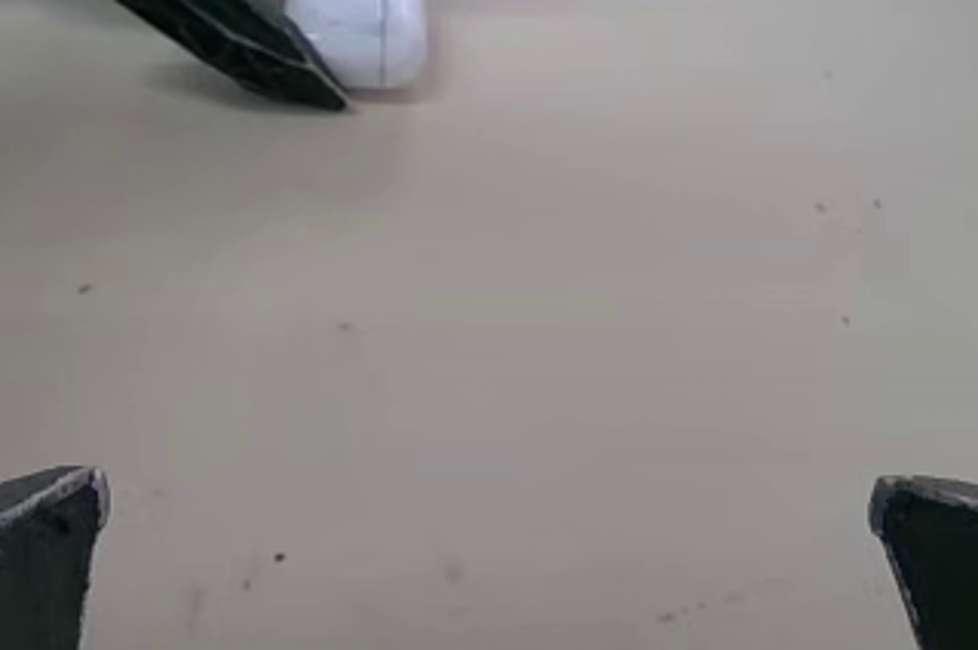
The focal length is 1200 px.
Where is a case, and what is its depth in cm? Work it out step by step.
Location: (357, 22)
Edges: (295, 27), (427, 27)
Span in pixels = 427 - 295 = 132 px
Physical span: about 3.9 cm
Depth = focal length * physical span / span in pixels = 1200 * 3.9 / 132 = 35.5 cm
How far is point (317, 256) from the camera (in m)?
0.310
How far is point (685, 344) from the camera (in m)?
0.295
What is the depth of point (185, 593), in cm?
25.1
